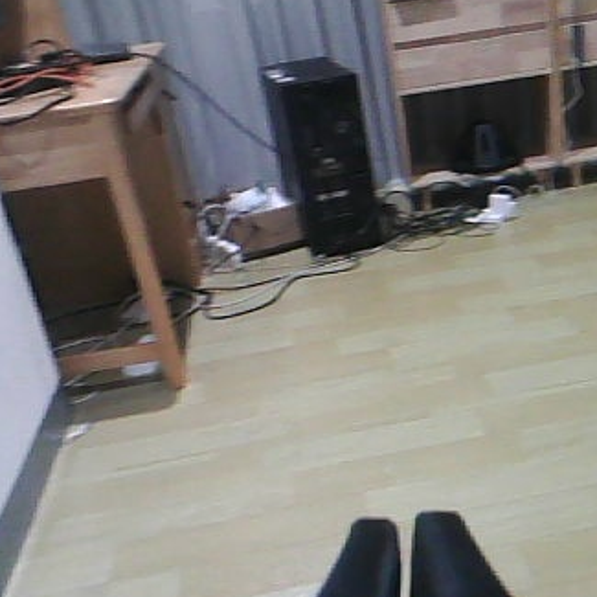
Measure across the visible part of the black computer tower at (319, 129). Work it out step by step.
Actual size ≈ 67.4 cm
Opposite edges: (306, 59), (344, 254)
Size in the image = √((344 − 306)² + (254 − 59)²) = 199 px
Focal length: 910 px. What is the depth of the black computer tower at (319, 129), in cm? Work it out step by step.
Distance from the camera = focal length × actual size / size in the image = 910 × 67.4 / 199 = 308.2 cm
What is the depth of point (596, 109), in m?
3.713
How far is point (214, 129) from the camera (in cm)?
356.3
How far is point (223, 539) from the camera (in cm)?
171.1
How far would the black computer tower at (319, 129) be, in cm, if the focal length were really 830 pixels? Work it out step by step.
Distance from the camera = focal length × actual size / size in the image = 830 × 67.4 / 199 = 281.1 cm
